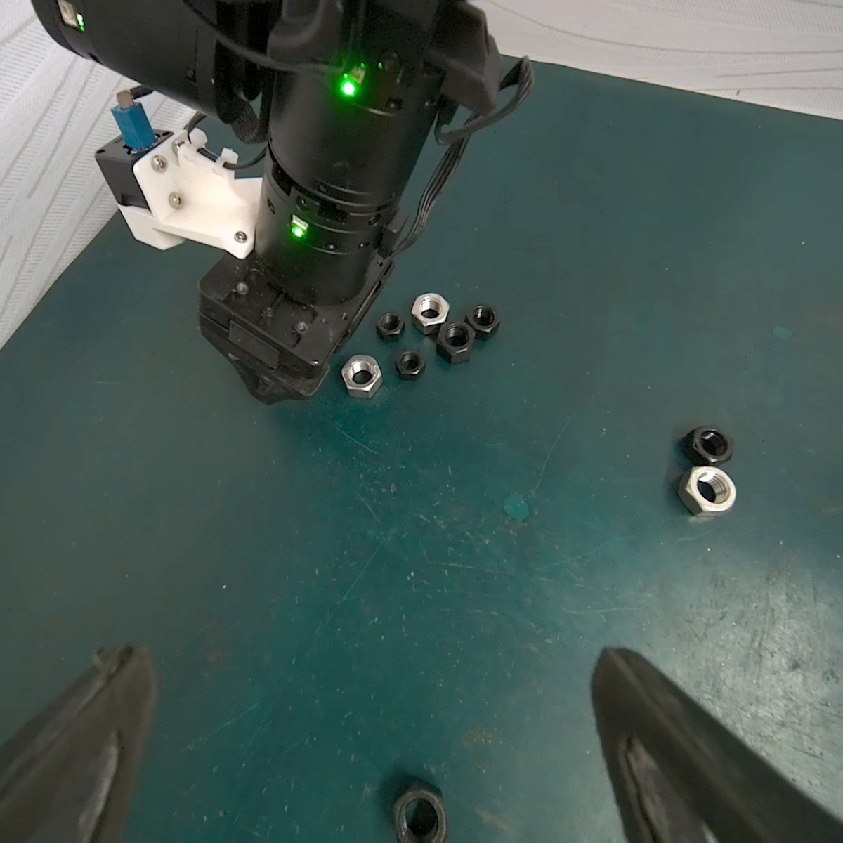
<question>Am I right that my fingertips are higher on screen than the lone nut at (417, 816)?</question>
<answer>Yes.</answer>
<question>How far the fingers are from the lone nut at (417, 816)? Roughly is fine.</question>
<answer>Distance is 7 inches.</answer>
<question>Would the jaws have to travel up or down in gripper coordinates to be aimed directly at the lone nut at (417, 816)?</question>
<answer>You'd move down.</answer>
